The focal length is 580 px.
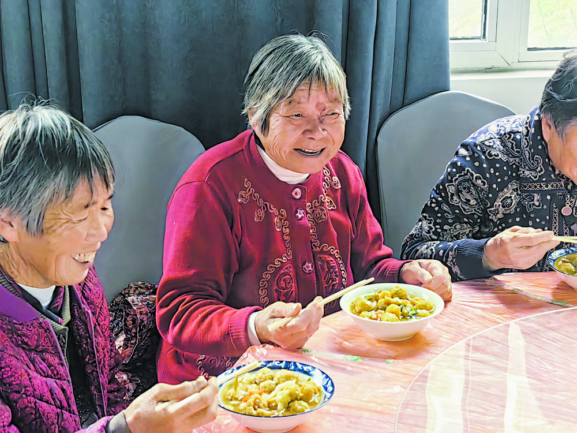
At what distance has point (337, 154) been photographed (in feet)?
5.54

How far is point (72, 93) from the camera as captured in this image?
78.0 inches

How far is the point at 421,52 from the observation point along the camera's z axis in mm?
2273

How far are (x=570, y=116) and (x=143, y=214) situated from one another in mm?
1288

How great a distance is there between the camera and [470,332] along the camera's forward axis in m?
1.19

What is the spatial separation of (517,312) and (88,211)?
3.01ft

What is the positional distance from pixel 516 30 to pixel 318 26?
3.52ft

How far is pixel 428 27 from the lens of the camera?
2250 mm

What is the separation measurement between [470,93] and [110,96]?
1453 mm

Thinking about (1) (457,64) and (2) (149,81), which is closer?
(2) (149,81)

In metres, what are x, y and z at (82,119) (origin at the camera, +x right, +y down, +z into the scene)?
(-0.71, -0.33, 2.01)

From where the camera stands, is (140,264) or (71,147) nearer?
(71,147)

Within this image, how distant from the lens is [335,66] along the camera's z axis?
1499 mm

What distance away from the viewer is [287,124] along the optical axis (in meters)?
1.45

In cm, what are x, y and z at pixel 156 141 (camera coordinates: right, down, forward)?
(-44, -25, 193)

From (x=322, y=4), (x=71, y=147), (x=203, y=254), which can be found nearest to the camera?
(x=71, y=147)

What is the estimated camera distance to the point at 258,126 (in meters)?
1.50

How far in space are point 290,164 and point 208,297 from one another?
39cm

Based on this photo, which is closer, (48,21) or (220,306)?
(220,306)

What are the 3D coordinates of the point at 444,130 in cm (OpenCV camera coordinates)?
(61, -34, 228)

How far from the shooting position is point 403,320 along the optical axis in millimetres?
1160

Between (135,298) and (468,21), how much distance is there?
1912 mm

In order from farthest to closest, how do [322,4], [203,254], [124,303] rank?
[322,4] → [124,303] → [203,254]
